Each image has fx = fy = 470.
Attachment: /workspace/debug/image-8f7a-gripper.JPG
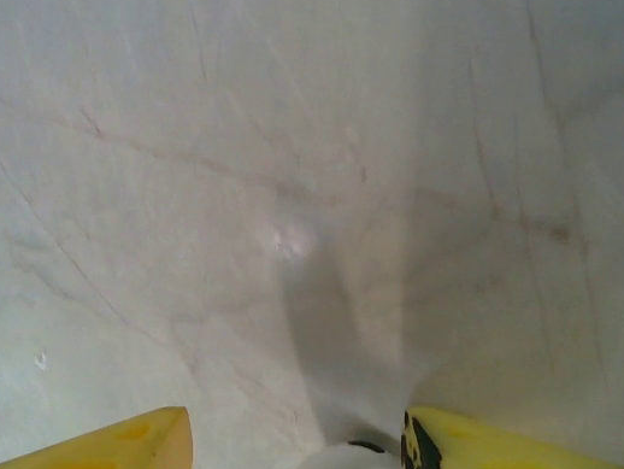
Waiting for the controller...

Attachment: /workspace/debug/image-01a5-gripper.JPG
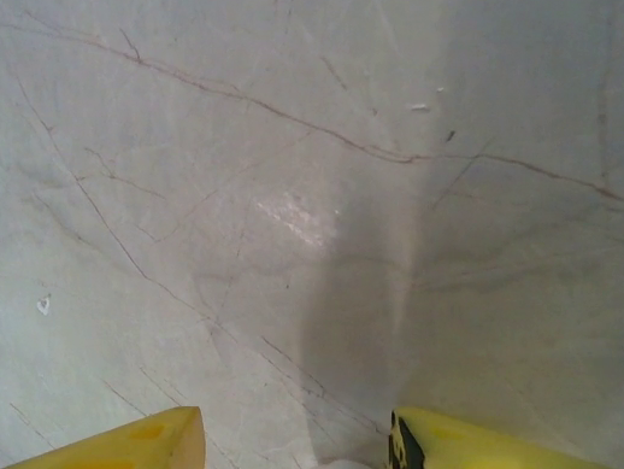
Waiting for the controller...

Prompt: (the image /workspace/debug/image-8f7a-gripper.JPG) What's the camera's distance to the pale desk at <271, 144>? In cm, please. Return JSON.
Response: {"answer_cm": 8.8}

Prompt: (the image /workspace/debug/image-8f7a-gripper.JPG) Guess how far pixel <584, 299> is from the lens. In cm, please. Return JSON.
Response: {"answer_cm": 7.2}

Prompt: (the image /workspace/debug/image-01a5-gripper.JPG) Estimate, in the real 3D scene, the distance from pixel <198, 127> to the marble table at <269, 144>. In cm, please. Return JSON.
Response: {"answer_cm": 1.7}

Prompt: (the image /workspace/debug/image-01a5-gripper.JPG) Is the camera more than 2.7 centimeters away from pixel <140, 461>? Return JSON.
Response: {"answer": true}

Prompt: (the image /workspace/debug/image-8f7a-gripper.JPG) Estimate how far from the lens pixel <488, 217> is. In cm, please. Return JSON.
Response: {"answer_cm": 7.5}

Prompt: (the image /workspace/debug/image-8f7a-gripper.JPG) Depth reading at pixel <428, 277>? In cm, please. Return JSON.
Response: {"answer_cm": 8.2}

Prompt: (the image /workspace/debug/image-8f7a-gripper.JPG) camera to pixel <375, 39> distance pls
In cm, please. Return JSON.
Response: {"answer_cm": 7.4}

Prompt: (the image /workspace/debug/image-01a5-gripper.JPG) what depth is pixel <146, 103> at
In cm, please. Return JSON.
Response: {"answer_cm": 10.0}

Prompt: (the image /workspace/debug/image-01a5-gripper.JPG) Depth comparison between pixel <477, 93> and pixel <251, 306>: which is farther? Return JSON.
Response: {"answer": "pixel <251, 306>"}

